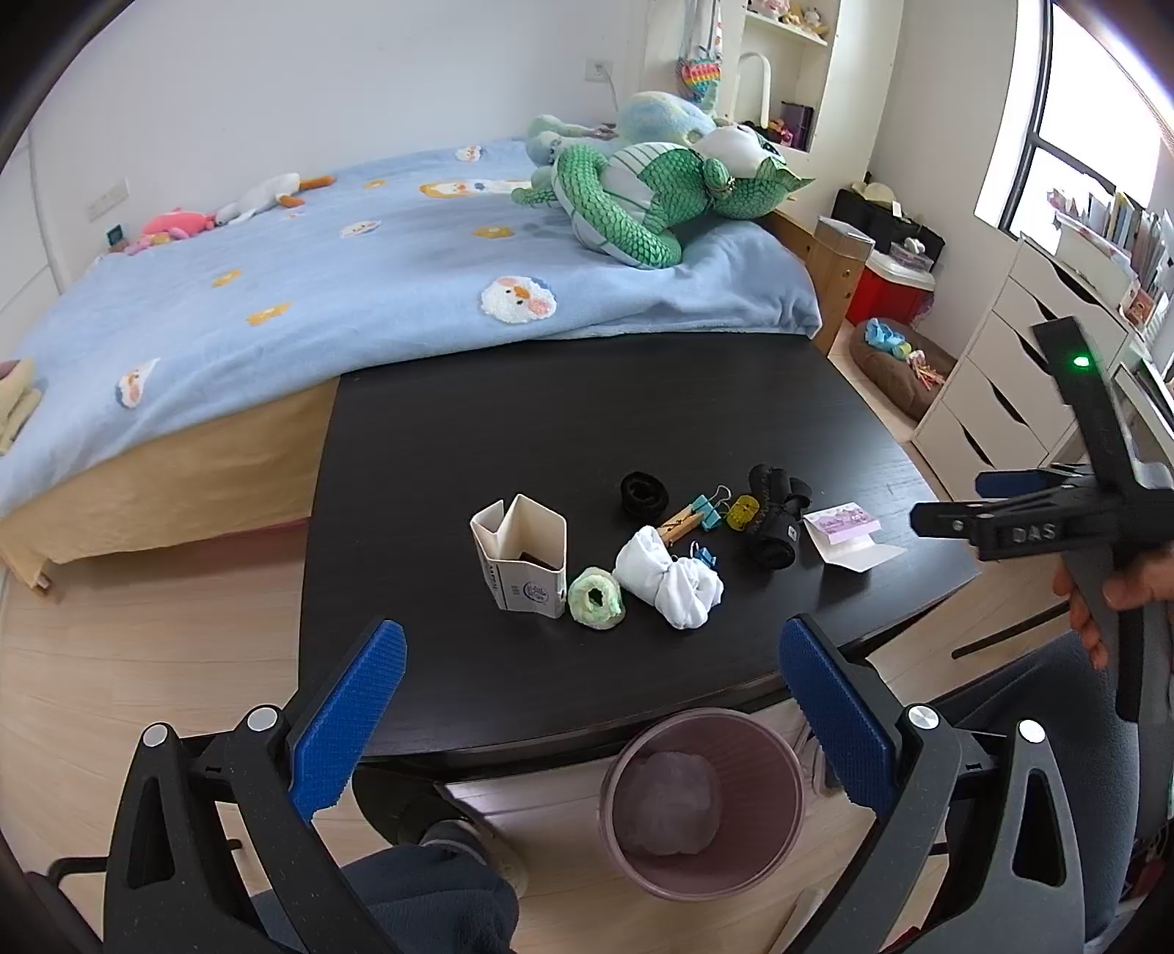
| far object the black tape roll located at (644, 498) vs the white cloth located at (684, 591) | the black tape roll |
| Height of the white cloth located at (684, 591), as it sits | 3.8 centimetres |
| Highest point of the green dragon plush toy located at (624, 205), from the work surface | 22.3 centimetres |
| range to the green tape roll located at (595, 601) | 28.2 centimetres |
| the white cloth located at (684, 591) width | 3.6 centimetres |
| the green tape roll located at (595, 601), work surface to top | 3.7 centimetres |
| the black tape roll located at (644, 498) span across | 3.7 centimetres |
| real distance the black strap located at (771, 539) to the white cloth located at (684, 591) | 8.1 centimetres |
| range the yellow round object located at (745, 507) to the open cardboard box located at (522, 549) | 17.5 centimetres |
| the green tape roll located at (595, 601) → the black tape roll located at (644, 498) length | 9.8 centimetres |
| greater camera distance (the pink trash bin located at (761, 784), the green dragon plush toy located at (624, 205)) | the green dragon plush toy |
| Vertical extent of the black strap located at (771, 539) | 3.7 centimetres |
